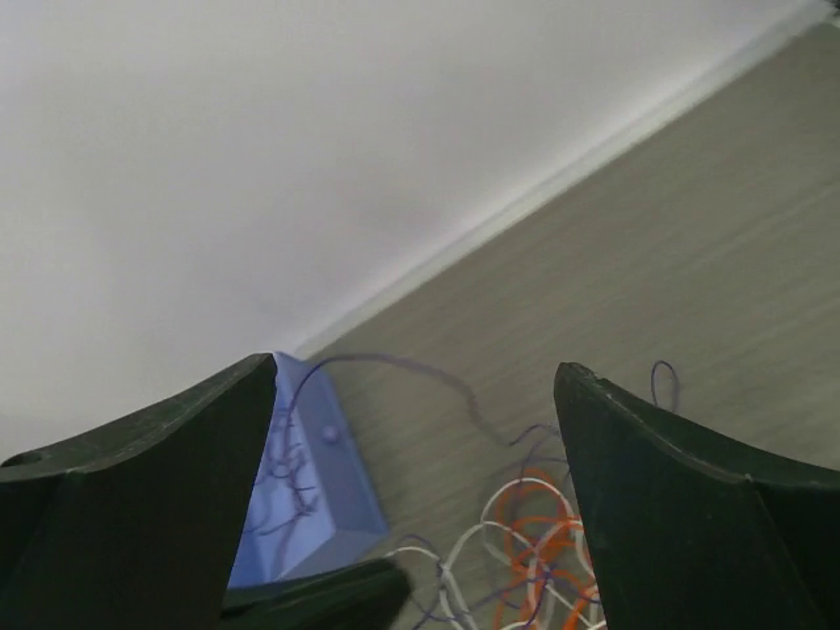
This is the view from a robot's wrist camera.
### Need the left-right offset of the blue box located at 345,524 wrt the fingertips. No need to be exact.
Left 6 cm

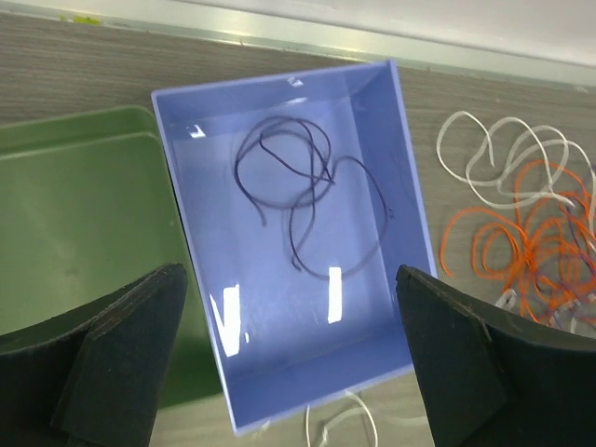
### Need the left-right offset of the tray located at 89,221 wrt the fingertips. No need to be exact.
Left 16 cm

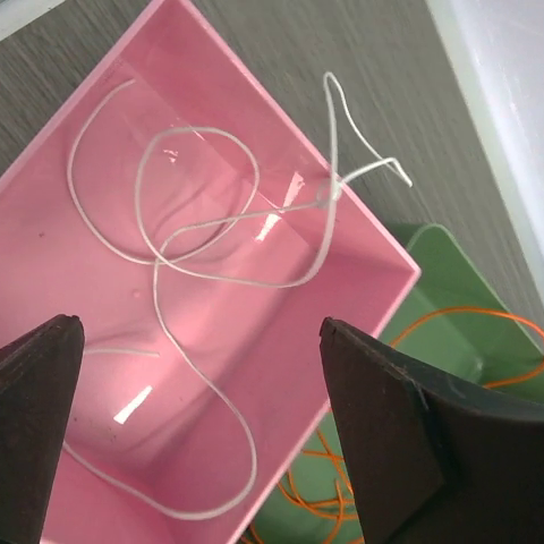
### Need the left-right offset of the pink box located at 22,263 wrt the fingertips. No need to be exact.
Left 8 cm

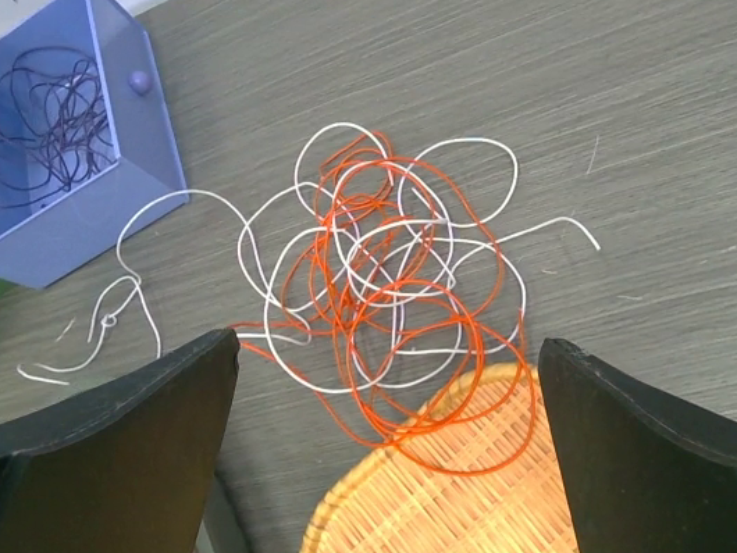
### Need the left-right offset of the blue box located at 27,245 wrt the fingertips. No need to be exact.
Left 28 cm

